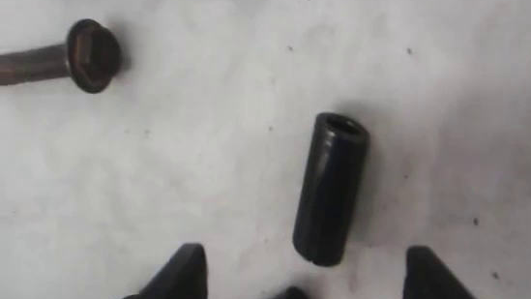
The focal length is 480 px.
End to end, the black sleeve spans about 4 centimeters.
In this image, the depth of the black sleeve is roughly 13 centimeters.
